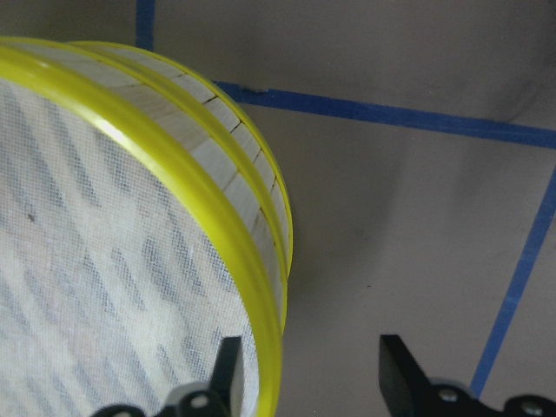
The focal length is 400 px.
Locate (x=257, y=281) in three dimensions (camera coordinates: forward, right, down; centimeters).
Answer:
(13.2, -0.8, 2.5)

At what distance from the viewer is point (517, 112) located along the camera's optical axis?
0.22m

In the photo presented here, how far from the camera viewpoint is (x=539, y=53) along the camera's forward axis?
0.682 feet

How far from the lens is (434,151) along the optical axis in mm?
228

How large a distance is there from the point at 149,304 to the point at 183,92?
0.302ft

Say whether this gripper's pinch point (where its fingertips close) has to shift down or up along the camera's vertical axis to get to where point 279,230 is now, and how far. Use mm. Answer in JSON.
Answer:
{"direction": "up", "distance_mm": 49}

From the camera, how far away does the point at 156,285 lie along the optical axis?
0.551ft

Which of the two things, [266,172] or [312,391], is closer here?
[266,172]

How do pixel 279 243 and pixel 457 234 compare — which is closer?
pixel 279 243

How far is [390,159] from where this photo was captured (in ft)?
0.76

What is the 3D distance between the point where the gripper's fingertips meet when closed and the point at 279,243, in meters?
0.05

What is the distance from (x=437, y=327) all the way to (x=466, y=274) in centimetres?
4.3

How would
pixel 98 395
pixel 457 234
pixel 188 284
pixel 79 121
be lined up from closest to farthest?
pixel 79 121, pixel 188 284, pixel 98 395, pixel 457 234

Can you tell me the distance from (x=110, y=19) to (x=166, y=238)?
0.14 meters

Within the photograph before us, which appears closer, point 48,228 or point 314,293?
point 48,228

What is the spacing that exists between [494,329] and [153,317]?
0.22m

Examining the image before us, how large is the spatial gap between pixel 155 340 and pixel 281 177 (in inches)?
4.25

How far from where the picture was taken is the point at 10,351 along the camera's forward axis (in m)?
0.18

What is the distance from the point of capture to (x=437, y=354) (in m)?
0.28

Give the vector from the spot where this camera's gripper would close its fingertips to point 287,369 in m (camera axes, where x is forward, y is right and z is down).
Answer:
(0.128, -0.007, 0.057)

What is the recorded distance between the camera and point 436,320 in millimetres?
266

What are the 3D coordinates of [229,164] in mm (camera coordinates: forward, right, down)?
(156, -21, -16)

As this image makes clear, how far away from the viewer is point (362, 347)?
0.28 m

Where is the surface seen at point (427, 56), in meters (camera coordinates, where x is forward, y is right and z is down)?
(0.212, 0.076, -0.079)

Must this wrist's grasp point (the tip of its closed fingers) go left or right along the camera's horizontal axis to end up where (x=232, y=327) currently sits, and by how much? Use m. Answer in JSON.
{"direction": "left", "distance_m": 0.032}

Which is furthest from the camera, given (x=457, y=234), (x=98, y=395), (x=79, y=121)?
(x=457, y=234)

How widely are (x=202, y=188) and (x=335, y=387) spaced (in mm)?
224
